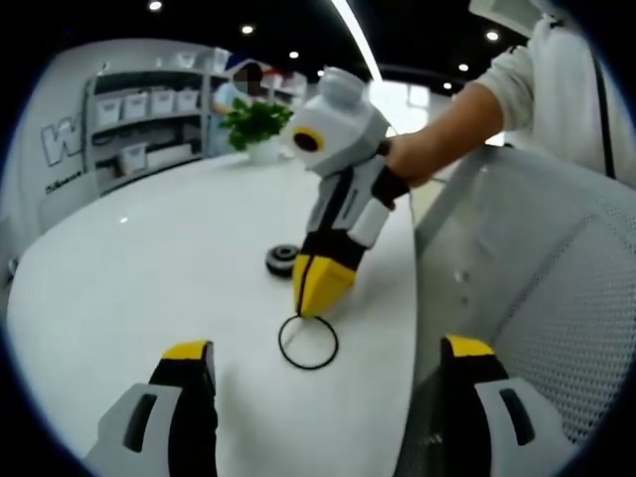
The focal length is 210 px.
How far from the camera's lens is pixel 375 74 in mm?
3531

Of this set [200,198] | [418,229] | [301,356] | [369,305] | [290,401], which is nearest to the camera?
[290,401]

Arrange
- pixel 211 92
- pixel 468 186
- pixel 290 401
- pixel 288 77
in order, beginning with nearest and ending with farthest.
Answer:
pixel 290 401, pixel 468 186, pixel 211 92, pixel 288 77

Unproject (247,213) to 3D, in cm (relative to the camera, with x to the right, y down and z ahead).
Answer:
(-13.5, -5.4, 35.9)

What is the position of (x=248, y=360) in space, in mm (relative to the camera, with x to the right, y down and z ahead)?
(-53, 84, 129)

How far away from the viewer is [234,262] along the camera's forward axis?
9.03 inches

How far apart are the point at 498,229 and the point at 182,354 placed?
286mm

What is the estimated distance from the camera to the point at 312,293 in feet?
0.476

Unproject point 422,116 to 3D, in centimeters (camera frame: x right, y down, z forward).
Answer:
(233.5, -297.2, 392.4)

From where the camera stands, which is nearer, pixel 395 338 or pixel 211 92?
pixel 395 338

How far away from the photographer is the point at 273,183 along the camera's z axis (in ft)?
1.786

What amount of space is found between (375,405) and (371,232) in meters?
0.119

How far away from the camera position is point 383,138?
152 mm

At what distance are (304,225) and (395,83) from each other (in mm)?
5394

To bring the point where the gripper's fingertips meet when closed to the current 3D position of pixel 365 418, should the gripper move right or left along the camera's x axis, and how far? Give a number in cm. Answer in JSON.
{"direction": "right", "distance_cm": 2.2}

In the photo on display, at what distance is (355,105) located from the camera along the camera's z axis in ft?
0.451

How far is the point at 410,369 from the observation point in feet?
0.417

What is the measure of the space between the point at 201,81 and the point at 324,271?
2.960 m

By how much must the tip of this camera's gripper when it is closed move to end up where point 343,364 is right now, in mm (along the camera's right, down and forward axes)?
(11, 28, 18)

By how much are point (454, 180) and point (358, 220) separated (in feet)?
0.858

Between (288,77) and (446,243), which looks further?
(288,77)

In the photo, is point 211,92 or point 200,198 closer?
point 200,198

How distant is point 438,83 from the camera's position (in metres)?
3.399

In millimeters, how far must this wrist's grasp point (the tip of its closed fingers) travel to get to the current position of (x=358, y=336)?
50

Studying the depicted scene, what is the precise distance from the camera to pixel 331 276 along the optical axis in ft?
0.471

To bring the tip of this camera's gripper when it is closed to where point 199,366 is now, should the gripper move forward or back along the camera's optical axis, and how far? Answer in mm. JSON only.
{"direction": "back", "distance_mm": 46}

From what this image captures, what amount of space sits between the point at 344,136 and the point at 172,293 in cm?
21.7
